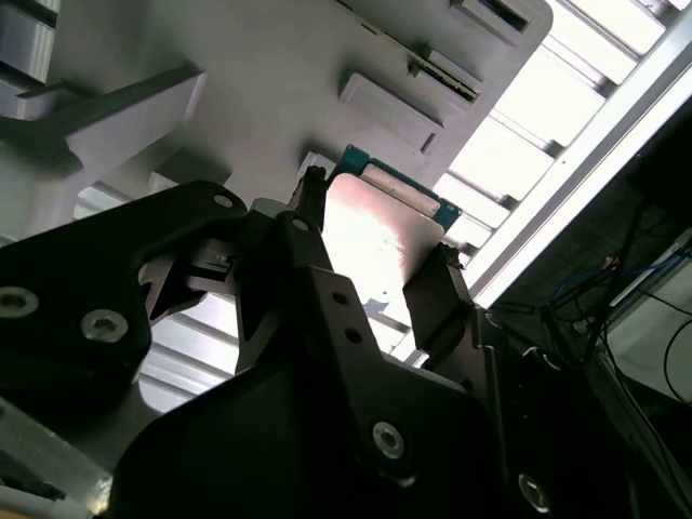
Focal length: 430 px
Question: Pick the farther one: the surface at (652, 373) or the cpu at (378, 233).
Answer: The surface at (652, 373), by depth.

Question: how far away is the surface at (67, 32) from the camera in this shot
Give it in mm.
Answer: It's 221mm away.

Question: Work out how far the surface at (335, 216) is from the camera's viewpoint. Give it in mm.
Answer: It's roughly 140mm from the lens.

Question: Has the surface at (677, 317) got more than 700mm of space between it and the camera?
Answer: yes

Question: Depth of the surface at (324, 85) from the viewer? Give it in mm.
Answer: 229mm from the camera.

